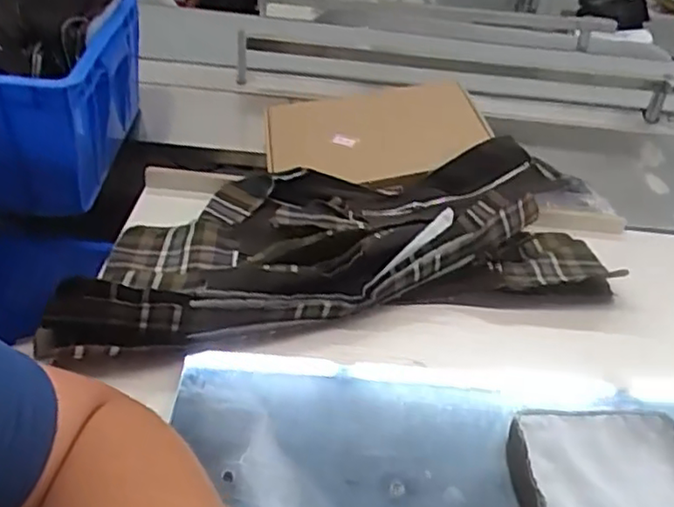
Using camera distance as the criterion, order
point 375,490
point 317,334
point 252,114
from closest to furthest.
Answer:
point 375,490
point 317,334
point 252,114

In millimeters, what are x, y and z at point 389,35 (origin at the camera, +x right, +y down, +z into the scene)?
(128, -529, 1602)

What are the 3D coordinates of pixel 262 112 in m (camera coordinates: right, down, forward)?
(-0.128, -0.242, 1.131)

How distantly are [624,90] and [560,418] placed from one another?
897mm

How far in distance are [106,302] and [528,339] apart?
1.334 ft

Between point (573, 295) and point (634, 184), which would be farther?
point (634, 184)

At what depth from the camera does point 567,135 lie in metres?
1.26

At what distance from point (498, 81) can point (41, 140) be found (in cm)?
77.3

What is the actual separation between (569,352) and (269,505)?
0.36 meters

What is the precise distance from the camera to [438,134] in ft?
3.83

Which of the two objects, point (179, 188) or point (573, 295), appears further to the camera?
point (179, 188)

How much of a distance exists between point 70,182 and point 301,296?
0.41 meters

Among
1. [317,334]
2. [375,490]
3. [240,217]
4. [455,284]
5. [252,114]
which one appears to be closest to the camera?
[375,490]

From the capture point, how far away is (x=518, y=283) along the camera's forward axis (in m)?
0.72

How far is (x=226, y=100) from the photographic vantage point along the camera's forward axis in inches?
45.24

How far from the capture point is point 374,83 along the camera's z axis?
118.6 centimetres

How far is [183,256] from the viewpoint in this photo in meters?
0.69

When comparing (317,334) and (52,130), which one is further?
(52,130)

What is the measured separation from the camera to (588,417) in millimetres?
535

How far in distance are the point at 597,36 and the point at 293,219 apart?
1.47m

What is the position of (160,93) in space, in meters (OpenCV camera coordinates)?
(-0.308, -0.278, 1.150)

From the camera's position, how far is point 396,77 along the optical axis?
115.9cm

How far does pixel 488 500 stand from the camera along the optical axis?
470 mm
